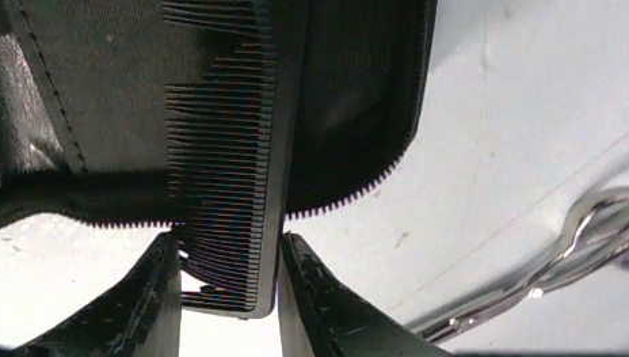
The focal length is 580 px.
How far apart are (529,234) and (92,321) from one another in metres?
0.178

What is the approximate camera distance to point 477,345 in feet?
0.895

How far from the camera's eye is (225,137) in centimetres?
12.9

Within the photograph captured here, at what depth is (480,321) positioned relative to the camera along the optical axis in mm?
246

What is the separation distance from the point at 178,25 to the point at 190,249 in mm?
58

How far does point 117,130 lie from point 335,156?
5.9 centimetres

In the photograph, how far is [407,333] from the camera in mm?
87

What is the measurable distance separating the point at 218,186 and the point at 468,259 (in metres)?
0.124

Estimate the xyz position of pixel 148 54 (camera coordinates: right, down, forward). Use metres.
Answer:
(-0.036, -0.027, 0.122)

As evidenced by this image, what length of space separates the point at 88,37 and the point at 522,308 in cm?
21.2

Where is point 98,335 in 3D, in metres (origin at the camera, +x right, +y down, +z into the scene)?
(-0.030, 0.022, 0.078)

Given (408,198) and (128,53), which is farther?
(408,198)

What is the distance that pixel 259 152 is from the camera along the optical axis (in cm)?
13.1

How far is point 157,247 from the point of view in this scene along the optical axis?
12.4cm

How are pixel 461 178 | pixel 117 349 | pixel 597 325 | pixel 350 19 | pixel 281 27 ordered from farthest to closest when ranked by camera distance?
pixel 597 325
pixel 461 178
pixel 350 19
pixel 281 27
pixel 117 349

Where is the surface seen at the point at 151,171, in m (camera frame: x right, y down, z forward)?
(-0.042, -0.002, 0.145)

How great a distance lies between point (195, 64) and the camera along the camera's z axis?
12.2 cm

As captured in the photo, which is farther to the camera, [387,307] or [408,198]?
[387,307]

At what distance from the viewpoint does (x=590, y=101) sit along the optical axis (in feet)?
0.609

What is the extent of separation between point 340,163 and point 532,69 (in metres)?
0.059

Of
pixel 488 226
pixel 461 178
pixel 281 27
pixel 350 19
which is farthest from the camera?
pixel 488 226

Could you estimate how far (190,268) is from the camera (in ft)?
0.491
